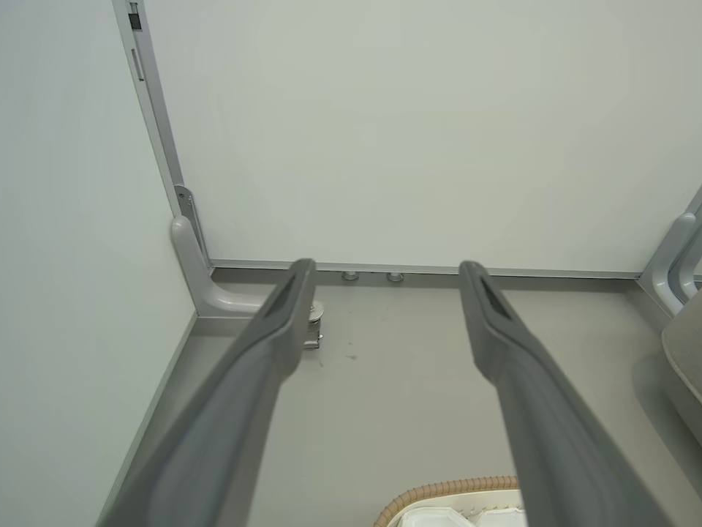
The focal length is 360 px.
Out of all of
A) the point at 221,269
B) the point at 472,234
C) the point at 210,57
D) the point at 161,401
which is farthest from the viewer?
the point at 221,269

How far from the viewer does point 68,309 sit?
1.090ft

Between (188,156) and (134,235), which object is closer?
(134,235)

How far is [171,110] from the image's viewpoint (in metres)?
0.54

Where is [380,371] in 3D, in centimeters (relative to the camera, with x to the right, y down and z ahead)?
(5.4, 19.1, 63.6)

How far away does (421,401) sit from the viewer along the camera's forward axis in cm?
59.3

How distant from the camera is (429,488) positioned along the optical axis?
352mm

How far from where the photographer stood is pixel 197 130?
562 millimetres

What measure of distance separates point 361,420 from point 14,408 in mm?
419

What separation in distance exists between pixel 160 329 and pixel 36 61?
1.103 ft

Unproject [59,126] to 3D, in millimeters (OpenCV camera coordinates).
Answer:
(-247, -116, 307)

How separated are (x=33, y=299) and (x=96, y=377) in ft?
0.39

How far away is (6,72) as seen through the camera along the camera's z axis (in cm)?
25.2

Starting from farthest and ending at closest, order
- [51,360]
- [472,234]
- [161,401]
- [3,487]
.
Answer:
[472,234], [161,401], [51,360], [3,487]

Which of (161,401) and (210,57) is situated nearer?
(210,57)

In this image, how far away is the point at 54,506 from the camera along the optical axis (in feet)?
1.06

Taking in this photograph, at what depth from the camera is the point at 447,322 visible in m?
0.73

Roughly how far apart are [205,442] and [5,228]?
310mm

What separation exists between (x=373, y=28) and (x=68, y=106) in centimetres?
36.7

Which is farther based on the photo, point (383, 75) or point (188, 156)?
point (188, 156)

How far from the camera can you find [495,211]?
2.147 ft

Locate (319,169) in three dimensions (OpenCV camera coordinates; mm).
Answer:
(-52, -159, 602)

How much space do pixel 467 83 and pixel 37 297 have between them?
1.852 ft
